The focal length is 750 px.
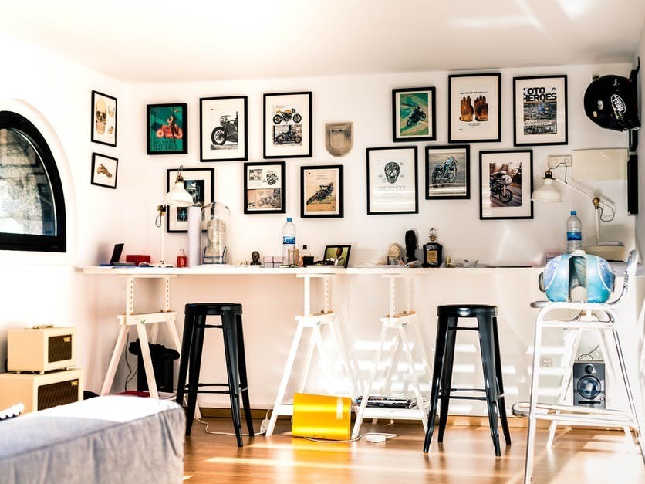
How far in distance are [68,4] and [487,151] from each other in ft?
9.23

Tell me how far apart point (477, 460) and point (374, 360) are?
97cm

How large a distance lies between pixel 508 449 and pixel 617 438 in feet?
2.74

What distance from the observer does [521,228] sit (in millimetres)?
5051

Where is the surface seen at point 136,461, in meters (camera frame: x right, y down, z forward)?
(-0.38, 0.45, 1.53)

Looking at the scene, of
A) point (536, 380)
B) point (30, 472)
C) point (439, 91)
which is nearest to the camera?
point (30, 472)

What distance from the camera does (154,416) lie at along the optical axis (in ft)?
5.28

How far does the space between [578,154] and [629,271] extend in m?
1.84

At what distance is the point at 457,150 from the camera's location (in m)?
5.16

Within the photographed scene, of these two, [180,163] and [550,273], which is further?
[180,163]

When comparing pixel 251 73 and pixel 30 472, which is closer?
pixel 30 472

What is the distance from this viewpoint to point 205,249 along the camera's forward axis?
5.28m

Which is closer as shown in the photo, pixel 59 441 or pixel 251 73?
pixel 59 441

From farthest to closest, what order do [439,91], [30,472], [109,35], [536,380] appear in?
[439,91] → [109,35] → [536,380] → [30,472]

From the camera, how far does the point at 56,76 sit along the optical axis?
4.76 m

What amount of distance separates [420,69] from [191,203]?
1.82m

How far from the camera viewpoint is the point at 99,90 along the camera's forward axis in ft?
17.2

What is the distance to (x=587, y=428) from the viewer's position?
481 cm

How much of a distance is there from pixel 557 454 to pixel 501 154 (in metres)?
2.02

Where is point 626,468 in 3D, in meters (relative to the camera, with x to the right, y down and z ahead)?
(1.52, 1.13, 3.74)

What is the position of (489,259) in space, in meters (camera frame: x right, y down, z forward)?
(1.13, 0.12, 5.06)

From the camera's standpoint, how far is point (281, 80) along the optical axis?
17.7 ft

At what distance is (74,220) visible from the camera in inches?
193
